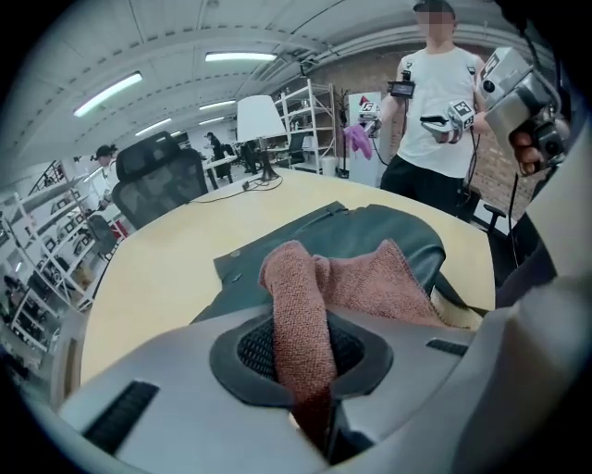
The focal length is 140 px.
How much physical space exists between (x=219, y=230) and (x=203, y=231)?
0.188 ft

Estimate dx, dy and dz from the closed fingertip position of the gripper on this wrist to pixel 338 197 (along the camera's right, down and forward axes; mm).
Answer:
(121, -165, 302)

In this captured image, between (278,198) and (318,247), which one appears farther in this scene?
(278,198)

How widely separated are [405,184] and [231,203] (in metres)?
0.788

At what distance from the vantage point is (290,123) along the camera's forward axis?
295.4 centimetres

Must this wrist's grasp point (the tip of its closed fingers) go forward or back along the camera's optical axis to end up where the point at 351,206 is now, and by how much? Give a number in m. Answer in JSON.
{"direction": "forward", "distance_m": 0.250}

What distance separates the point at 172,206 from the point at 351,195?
863 millimetres

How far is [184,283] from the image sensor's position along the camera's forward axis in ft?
0.724

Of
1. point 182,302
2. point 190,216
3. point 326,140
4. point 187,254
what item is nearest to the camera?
point 182,302

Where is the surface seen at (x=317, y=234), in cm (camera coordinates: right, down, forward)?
(3.6, 0.1, 23.0)

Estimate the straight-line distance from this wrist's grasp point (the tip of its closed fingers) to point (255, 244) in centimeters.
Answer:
18.1

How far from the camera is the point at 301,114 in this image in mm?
2542

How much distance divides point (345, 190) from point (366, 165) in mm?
2087

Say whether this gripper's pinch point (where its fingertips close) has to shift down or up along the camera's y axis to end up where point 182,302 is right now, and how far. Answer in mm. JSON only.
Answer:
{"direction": "down", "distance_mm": 65}

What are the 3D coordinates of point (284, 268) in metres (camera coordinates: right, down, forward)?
(-0.008, 0.025, 0.096)

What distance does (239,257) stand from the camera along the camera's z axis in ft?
0.783

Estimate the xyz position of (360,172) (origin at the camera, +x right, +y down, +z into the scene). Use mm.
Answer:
(1102, -1052, 2166)

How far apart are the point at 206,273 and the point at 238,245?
0.087 m

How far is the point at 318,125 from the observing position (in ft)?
8.881

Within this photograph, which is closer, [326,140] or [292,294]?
[292,294]

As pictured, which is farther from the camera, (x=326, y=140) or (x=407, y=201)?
(x=326, y=140)

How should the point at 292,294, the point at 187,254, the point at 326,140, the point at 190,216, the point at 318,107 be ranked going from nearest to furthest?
the point at 292,294 → the point at 187,254 → the point at 190,216 → the point at 318,107 → the point at 326,140

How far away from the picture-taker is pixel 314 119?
229.5 centimetres

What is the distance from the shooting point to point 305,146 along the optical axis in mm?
2834

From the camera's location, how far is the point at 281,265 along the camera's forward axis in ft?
0.326

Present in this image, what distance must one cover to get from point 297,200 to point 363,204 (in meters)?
0.195

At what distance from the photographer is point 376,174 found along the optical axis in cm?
196.9
